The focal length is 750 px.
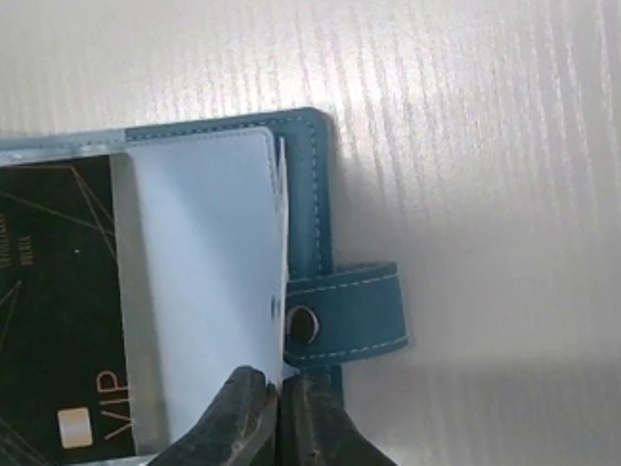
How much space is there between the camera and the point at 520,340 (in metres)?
0.186

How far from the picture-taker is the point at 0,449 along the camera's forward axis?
0.207 m

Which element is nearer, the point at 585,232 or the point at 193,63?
the point at 585,232

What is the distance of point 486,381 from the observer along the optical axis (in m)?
0.188

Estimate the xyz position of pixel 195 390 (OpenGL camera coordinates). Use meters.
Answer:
(-0.031, -0.043, -0.202)

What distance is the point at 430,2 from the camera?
0.191m

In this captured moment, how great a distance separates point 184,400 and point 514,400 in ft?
0.288

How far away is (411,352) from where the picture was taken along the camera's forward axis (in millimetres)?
193

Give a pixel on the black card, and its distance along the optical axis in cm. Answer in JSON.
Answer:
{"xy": [39, 316], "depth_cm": 20.3}

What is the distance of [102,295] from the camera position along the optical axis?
0.203m

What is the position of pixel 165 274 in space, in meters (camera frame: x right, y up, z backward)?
(-0.039, -0.011, -0.203)

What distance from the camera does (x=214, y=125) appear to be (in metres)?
0.204

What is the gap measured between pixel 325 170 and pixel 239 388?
8.3cm

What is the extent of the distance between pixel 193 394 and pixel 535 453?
0.091 m

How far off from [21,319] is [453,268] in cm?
11.8

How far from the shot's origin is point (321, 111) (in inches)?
7.80

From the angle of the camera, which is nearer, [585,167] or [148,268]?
[585,167]
